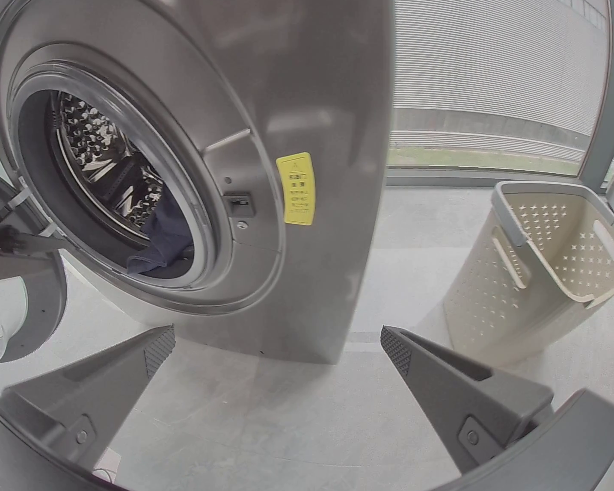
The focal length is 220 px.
(1) Depth estimate for the spot at pixel 470,229, please.
Solution: 74.0 cm
(2) What's the 3D distance the spot at pixel 255,15 to the spot at pixel 376,365?
Solution: 60.1 cm
(3) What's the distance from my viewpoint to the spot at pixel 376,365?
Solution: 49.1 cm
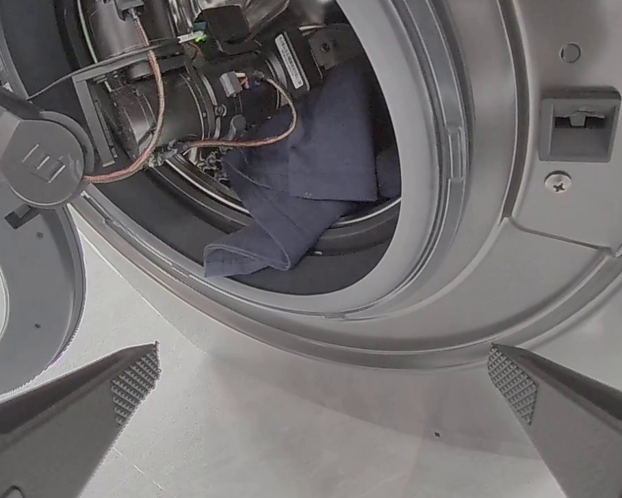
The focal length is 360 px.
(4) Depth estimate for the garment at 301,192, please.
Solution: 28.9 cm
(5) What's the 3D distance the spot at pixel 43,322 to the garment at 301,192?
Solution: 32.6 cm
(6) What's the distance from my viewpoint to the spot at pixel 413,488?
Solution: 41.5 cm
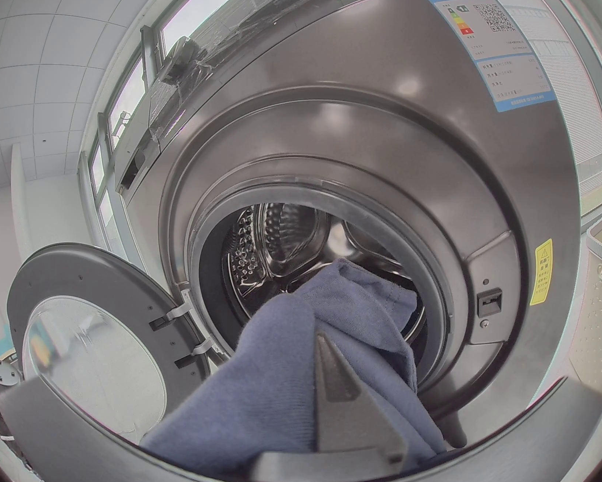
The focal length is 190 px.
(7) Depth estimate for the spot at pixel 322,328, please.
Solution: 9.1 cm
(8) What's the 3D distance the spot at pixel 193,381 to the spot at pixel 343,190?
Solution: 36.6 cm
(9) What's the distance from my viewpoint to the spot at pixel 343,190?
Solution: 13.6 cm
